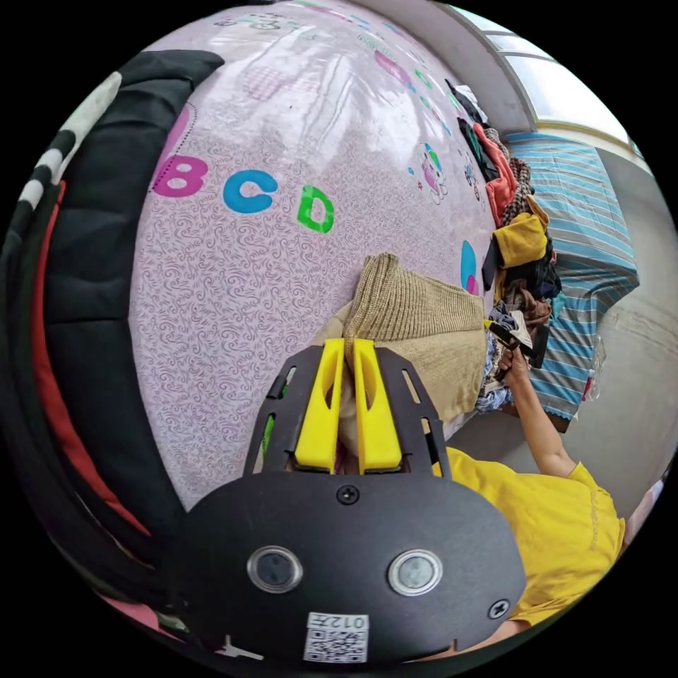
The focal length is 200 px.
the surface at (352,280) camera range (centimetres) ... 19.5
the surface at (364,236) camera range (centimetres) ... 19.2
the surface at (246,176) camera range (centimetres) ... 11.0
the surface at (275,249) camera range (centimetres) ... 13.3
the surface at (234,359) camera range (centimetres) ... 13.1
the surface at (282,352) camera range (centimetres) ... 15.5
